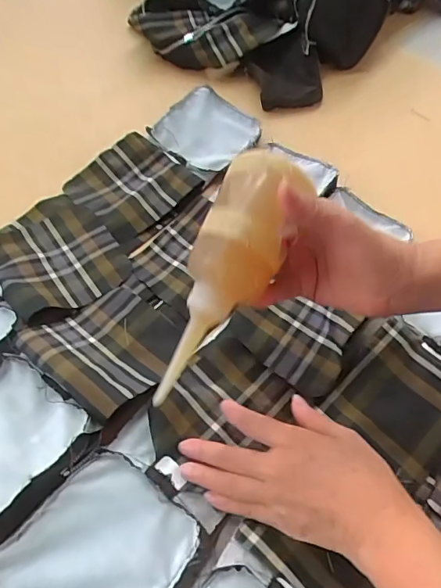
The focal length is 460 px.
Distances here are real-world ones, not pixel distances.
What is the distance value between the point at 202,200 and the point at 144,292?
0.454 feet

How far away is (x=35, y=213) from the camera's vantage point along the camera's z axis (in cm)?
50.7

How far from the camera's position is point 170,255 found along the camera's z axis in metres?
0.512

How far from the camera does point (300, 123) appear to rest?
686 mm

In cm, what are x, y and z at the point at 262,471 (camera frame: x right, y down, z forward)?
(3.2, 13.6, 34.9)

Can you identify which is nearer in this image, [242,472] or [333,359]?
[242,472]

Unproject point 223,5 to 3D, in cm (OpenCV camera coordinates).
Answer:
(0.4, -42.7, 67.6)

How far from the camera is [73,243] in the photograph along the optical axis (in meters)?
0.500

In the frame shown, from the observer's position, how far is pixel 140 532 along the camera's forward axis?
14.12 inches

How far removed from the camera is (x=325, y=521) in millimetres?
318

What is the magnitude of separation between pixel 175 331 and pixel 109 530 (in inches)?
7.13

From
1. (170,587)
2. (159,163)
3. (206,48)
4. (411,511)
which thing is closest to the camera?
(411,511)

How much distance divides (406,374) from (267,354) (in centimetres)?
14.0

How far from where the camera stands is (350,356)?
0.454 m

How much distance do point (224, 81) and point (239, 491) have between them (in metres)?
0.587

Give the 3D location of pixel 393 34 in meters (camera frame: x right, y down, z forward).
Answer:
(0.298, -0.447, 0.787)

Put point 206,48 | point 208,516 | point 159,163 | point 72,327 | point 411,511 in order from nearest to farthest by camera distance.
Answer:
point 411,511
point 208,516
point 72,327
point 159,163
point 206,48

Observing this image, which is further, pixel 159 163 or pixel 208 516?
pixel 159 163

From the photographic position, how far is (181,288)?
1.591ft

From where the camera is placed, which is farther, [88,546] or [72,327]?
[72,327]

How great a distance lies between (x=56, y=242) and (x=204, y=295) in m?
0.264

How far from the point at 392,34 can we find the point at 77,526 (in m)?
0.859

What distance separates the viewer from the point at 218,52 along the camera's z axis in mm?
681
